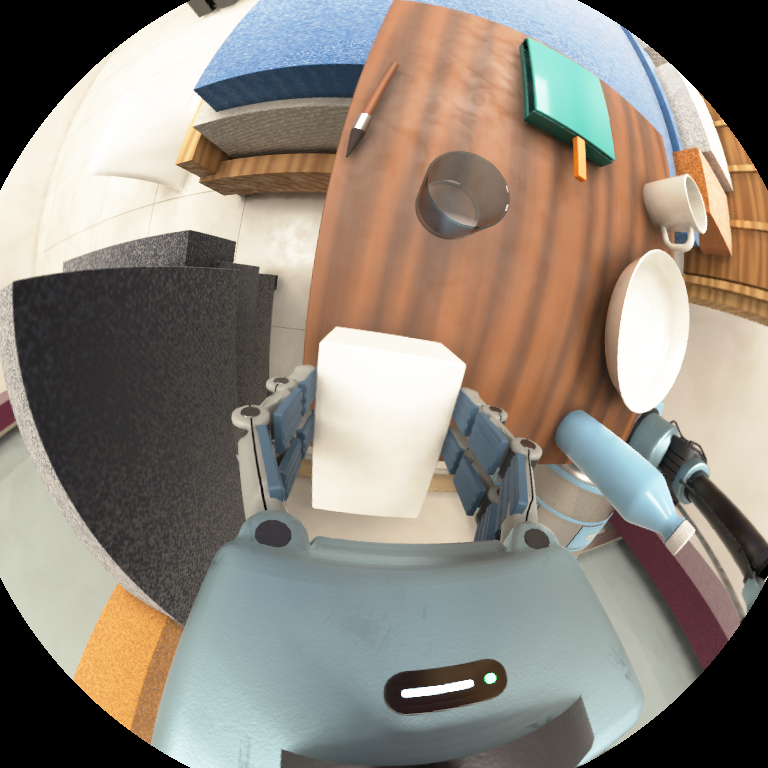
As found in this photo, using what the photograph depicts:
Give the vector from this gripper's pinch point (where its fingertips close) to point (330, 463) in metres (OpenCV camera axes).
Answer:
(-0.036, 0.030, 0.018)

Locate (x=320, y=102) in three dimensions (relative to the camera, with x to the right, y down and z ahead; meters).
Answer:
(-0.139, -0.616, 0.311)

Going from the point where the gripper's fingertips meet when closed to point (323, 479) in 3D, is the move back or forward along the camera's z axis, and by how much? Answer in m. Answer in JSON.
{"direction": "forward", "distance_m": 0.023}

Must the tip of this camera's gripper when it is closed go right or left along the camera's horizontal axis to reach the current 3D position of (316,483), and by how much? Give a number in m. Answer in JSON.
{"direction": "left", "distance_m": 0.048}

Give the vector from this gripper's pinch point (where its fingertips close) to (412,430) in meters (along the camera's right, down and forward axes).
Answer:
(0.017, 0.006, 0.011)

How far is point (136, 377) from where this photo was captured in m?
0.228

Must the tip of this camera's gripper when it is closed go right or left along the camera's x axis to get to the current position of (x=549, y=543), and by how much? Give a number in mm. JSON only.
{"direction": "right", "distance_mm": 41}

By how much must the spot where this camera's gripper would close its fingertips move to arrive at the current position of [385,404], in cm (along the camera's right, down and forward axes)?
(0.1, -1.1, 0.4)

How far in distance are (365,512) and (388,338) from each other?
13.2 cm

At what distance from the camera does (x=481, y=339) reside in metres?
0.238

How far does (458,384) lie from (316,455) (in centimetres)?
10.1

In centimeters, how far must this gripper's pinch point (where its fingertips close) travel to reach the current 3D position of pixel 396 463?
3.7

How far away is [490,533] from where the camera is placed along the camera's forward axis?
84 mm

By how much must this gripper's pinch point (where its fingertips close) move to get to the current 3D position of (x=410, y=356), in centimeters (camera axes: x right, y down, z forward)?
(1.4, -3.8, -0.6)

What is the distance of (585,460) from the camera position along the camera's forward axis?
0.218 metres

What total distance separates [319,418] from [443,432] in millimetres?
78

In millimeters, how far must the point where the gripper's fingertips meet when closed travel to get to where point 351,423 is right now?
21

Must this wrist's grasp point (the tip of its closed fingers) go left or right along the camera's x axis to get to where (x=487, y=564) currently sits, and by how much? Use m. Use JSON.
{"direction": "right", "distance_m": 0.021}

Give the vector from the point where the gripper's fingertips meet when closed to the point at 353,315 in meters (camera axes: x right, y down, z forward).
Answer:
(-0.028, -0.084, 0.079)

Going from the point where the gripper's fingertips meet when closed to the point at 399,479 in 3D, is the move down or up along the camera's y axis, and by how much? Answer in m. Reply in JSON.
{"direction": "down", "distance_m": 0.044}
